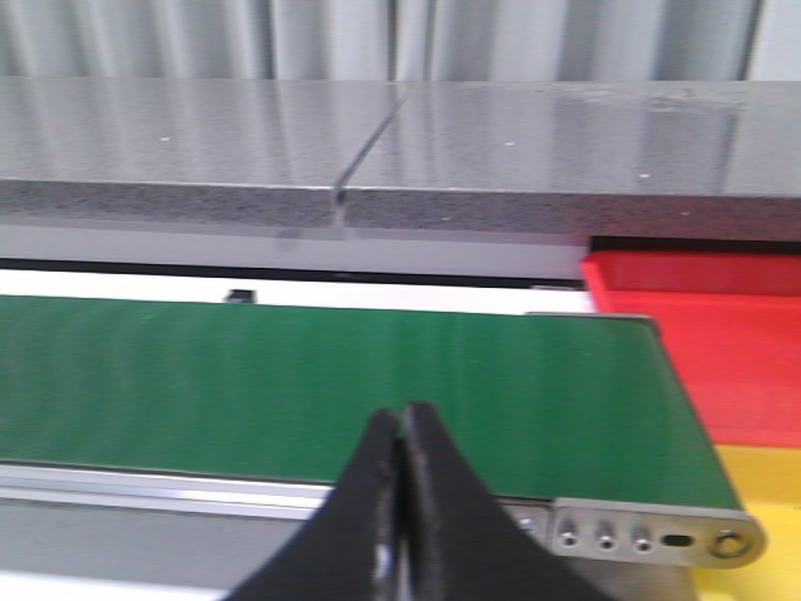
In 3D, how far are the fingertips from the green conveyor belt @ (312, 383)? 20.9 cm
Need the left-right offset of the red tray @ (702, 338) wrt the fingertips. 23.2 cm to the right
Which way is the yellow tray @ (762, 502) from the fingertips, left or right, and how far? 19.1 cm to the right
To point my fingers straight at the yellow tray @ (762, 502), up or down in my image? Down
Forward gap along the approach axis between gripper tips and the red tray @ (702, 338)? 34.2 cm
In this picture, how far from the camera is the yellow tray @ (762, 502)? 33.1 cm
